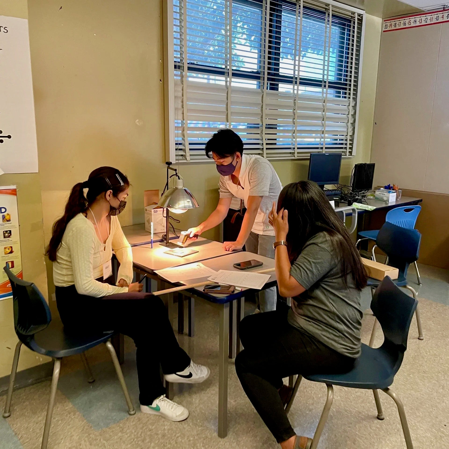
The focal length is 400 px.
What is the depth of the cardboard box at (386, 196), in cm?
421.5
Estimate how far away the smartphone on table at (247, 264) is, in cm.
214.5
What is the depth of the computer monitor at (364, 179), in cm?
441.4
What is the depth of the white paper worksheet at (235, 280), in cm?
192.1
